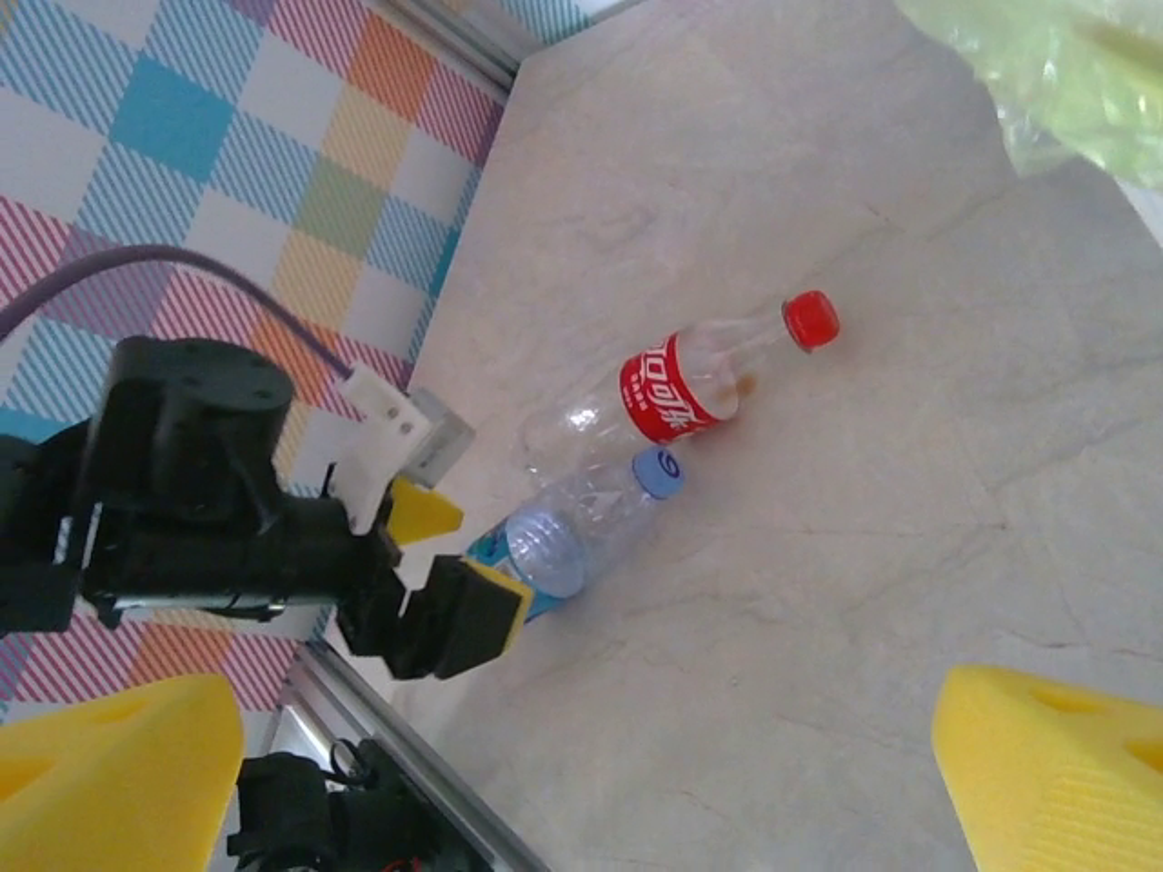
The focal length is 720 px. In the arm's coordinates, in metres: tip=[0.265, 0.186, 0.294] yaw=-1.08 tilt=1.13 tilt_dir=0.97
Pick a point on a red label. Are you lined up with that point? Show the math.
Red label: at (664, 409)
Going straight down, the gripper lands at: (1100, 765)
Error right in the image ≈ -0.155 m
Error up in the image ≈ 0.198 m
Image right, in the arm's axes = (cos(yaw), sin(yaw)) = (cos(-1.08), sin(-1.08)) = (0.471, -0.882)
Image up, in the arm's axes = (-sin(yaw), cos(yaw)) = (0.882, 0.471)
Move = error right · image right + error up · image up = -0.155 · (0.471, -0.882) + 0.198 · (0.882, 0.471) = (0.102, 0.230) m
Target = tip + move = (0.265, 0.186) + (0.102, 0.230) = (0.367, 0.416) m
Distance to move = √(0.102² + 0.230²) = 0.252 m
Lined up (within 0.02 m)? 0.252 ≥ 0.02, so no
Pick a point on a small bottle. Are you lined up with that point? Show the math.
Small bottle: at (584, 522)
Going straight down, the gripper lands at: (1100, 765)
Error right in the image ≈ -0.246 m
Error up in the image ≈ 0.159 m
Image right, in the arm's axes = (cos(yaw), sin(yaw)) = (cos(-1.08), sin(-1.08)) = (0.471, -0.882)
Image up, in the arm's axes = (-sin(yaw), cos(yaw)) = (0.882, 0.471)
Move = error right · image right + error up · image up = -0.246 · (0.471, -0.882) + 0.159 · (0.882, 0.471) = (0.024, 0.292) m
Target = tip + move = (0.265, 0.186) + (0.024, 0.292) = (0.289, 0.478) m
Distance to move = √(0.024² + 0.292²) = 0.293 m
Lined up (within 0.02 m)? 0.293 ≥ 0.02, so no
